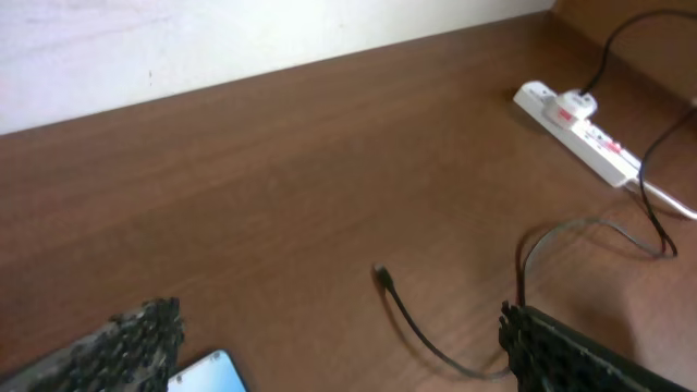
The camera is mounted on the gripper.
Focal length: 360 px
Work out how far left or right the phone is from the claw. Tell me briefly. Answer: Roughly 109 mm left for the phone.
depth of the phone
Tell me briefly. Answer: I'd say 262 mm.
